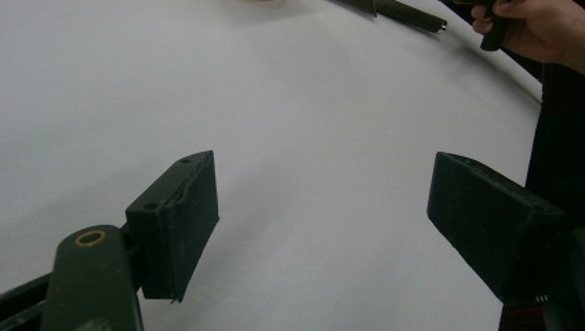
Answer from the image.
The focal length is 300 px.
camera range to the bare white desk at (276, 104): 21.1cm
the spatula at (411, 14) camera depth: 37.7cm
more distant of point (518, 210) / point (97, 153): point (97, 153)
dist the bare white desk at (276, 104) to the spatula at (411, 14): 27.6cm
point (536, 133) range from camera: 37.5cm
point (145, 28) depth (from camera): 19.8cm
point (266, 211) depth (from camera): 16.2cm
